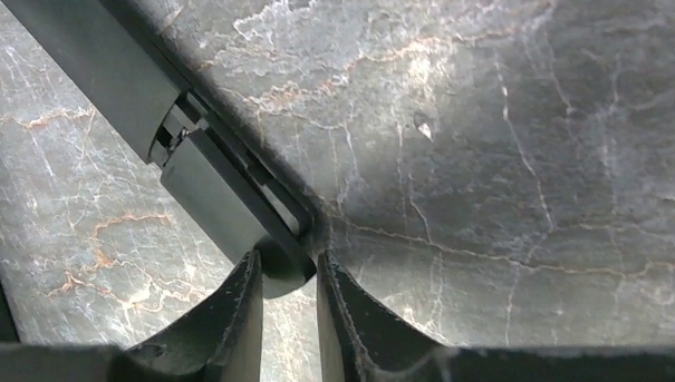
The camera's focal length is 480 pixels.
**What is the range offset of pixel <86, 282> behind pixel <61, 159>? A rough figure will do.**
37 mm.

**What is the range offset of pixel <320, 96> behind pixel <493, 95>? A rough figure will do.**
21 mm.

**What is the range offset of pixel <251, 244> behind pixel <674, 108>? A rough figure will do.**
54 mm.

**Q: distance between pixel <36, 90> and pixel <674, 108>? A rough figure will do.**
221 mm.

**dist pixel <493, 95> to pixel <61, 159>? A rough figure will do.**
189 mm.

